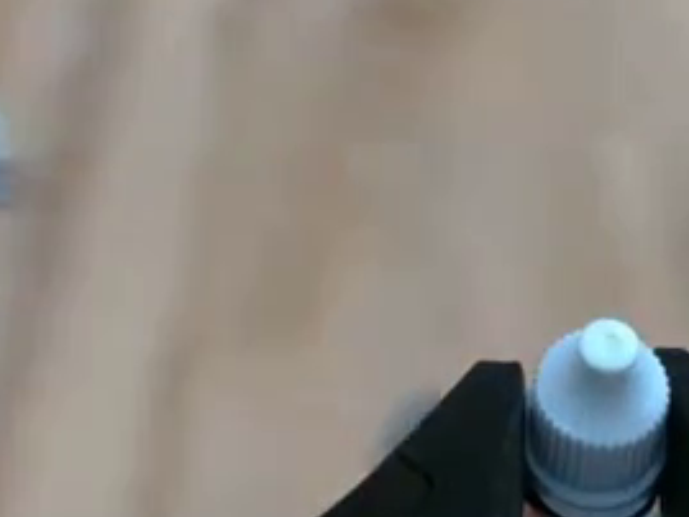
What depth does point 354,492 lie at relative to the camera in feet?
0.226

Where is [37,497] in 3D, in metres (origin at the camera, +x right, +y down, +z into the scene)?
(-0.096, 0.076, 0.290)

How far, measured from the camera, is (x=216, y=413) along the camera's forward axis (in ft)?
1.029

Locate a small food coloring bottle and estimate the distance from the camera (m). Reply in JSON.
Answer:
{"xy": [598, 446], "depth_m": 0.085}

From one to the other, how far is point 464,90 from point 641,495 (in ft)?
1.162

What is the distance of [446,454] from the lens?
0.074m

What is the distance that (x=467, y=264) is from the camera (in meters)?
0.368

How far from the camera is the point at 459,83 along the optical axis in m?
0.427

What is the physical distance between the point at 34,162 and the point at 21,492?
0.132 meters

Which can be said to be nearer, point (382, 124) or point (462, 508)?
point (462, 508)

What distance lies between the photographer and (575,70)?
45.1 centimetres

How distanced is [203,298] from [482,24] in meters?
0.229

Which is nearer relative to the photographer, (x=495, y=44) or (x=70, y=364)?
(x=70, y=364)

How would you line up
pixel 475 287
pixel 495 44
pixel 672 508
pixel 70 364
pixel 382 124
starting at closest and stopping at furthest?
pixel 672 508
pixel 70 364
pixel 475 287
pixel 382 124
pixel 495 44

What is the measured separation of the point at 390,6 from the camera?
44.7 centimetres

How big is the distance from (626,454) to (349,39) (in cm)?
36.8

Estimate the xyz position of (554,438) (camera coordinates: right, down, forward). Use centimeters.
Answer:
(2.2, 1.9, 8.7)

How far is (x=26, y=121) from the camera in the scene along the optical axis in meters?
0.366
